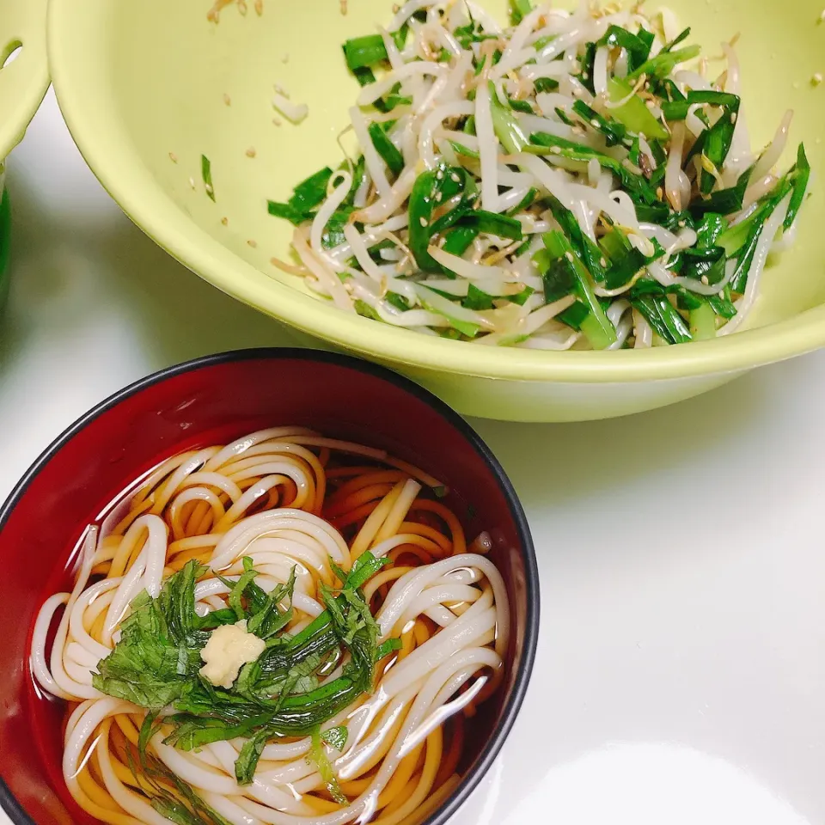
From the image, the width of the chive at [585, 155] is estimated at 0.5 cm.
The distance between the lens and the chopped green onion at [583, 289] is 33.1 cm.
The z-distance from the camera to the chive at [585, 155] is 34.2 cm.
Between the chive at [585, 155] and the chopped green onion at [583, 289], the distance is 4.3 cm.
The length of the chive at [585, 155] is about 4.1 cm.
